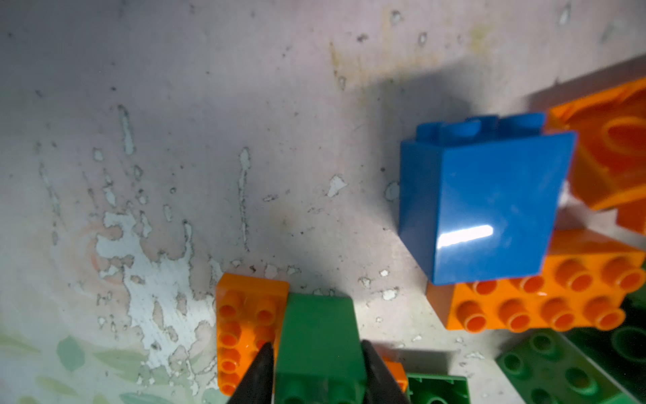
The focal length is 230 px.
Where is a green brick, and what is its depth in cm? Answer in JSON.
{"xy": [431, 389], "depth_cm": 11.7}
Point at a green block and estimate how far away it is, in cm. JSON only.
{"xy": [319, 364], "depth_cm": 7.5}
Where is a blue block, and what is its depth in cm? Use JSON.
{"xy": [485, 170], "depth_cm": 6.1}
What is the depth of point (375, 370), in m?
0.074
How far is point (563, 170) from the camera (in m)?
0.061
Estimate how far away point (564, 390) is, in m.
0.098
